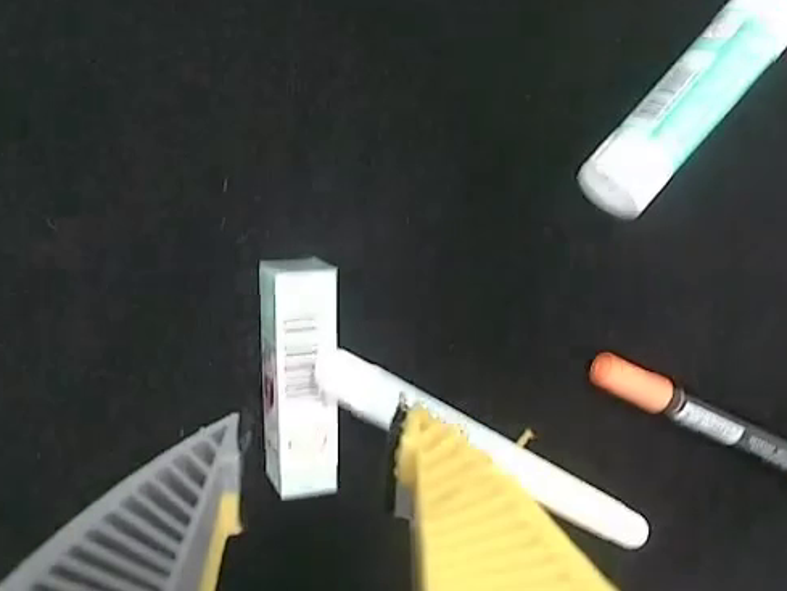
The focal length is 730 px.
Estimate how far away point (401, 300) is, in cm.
21.0
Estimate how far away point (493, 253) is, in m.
0.218
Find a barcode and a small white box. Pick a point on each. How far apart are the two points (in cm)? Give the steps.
Barcode: at (300, 335), depth ≈ 18.2 cm
Small white box: at (296, 287), depth ≈ 18.0 cm
Difference in the image plane ≈ 1.2 cm
Depth difference = 18.2 − 18.0 = 0.2 cm
Straight-line distance = √(difference in the image plane² + depth difference²) = √(1.2² + 0.2²) = 1.2 cm
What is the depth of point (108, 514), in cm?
9.9
